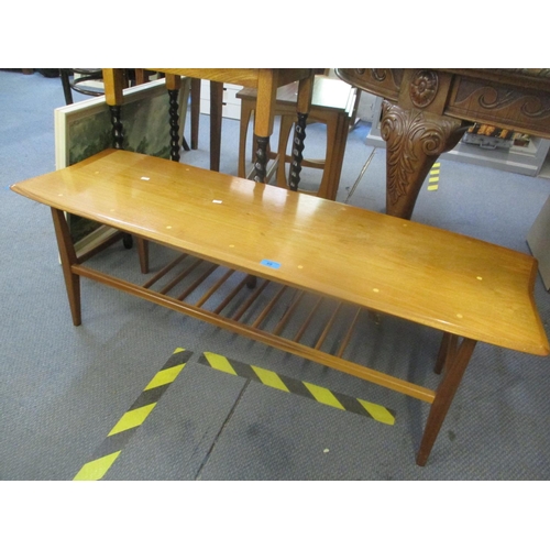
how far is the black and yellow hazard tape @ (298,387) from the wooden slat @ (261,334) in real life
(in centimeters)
23.8 cm
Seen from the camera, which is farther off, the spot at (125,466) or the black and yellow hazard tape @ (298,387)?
the black and yellow hazard tape @ (298,387)
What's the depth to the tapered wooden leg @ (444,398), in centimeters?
137.8 cm
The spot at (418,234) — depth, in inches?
59.1 in
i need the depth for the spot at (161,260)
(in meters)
2.148 m
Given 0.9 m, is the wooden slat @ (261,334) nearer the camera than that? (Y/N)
N
